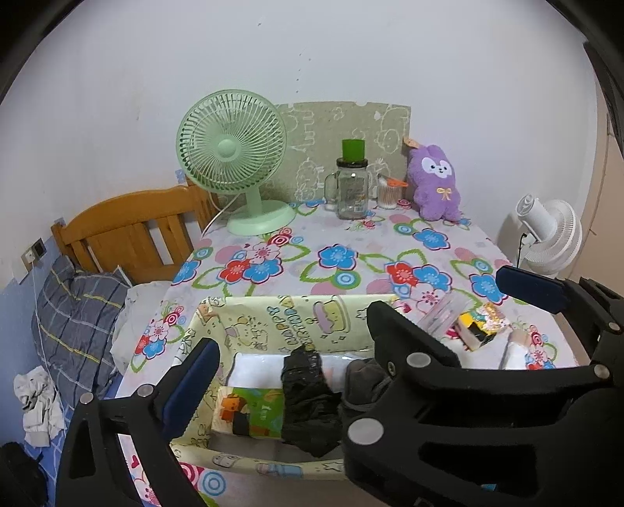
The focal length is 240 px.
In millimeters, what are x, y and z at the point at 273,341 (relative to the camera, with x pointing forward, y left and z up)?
(252, 44, -74)

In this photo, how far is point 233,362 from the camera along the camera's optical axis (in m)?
0.267

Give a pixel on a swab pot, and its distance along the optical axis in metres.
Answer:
[388,193], 0.583 metres

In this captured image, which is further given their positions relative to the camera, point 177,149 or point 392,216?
point 392,216

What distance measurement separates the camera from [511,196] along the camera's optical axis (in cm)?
63.7

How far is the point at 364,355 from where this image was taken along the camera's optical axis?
257 millimetres

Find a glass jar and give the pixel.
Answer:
(351, 191)

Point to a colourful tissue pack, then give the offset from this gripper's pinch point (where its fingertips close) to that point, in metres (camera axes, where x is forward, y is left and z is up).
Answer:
[254,410], offset (0.066, 0.057, -0.095)

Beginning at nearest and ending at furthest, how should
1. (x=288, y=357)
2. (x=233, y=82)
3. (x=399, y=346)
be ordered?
(x=399, y=346) → (x=288, y=357) → (x=233, y=82)

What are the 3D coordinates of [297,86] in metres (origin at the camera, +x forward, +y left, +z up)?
(0.477, 0.043, 0.477)

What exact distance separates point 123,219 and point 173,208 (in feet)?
0.798

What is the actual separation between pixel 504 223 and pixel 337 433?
3.159 ft

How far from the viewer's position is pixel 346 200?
0.527 meters

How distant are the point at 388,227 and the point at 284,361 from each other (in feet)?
1.339

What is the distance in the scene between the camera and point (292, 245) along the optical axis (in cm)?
48.9

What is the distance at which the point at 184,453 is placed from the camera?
10.9 centimetres

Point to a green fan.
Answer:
(234, 156)

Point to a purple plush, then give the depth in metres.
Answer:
(437, 183), 0.517 metres

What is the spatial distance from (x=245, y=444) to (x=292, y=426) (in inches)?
2.75

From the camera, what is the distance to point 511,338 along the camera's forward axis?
0.249 meters

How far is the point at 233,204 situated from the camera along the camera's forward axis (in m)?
0.673

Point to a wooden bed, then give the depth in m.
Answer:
(129,230), 0.668 m
